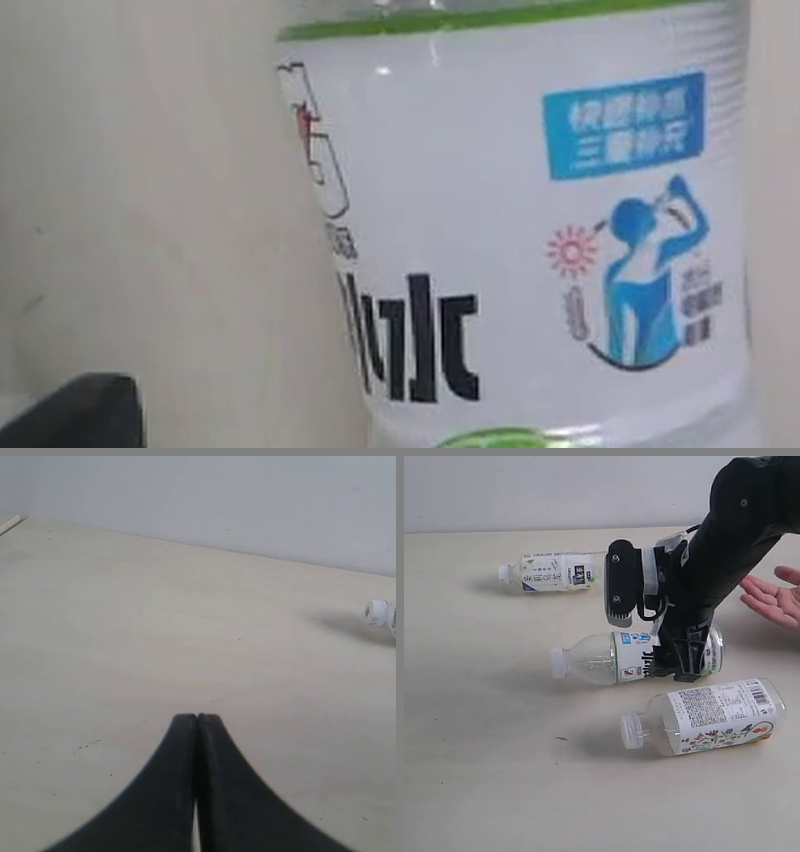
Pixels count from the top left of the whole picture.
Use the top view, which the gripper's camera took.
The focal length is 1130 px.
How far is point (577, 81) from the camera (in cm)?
13.2
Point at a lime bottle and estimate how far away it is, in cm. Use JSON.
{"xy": [527, 284], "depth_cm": 13.7}
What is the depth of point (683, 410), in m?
0.145
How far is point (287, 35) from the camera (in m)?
0.146
